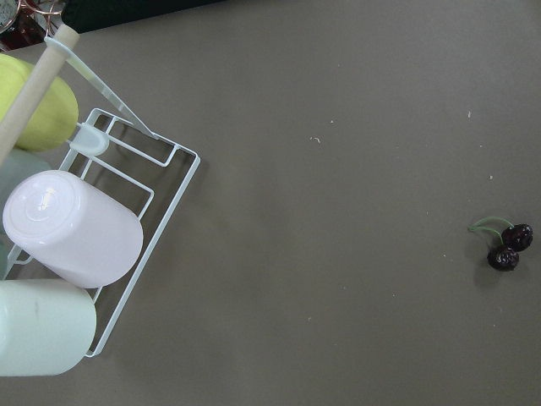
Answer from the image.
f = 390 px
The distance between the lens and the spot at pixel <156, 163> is 42.6 cm.
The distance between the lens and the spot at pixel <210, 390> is 37.9 cm.
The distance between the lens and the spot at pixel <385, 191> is 40.9 cm.
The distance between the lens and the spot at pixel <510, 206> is 40.0 cm.
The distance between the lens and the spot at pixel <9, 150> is 26.1 cm.
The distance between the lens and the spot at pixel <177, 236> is 41.0 cm.
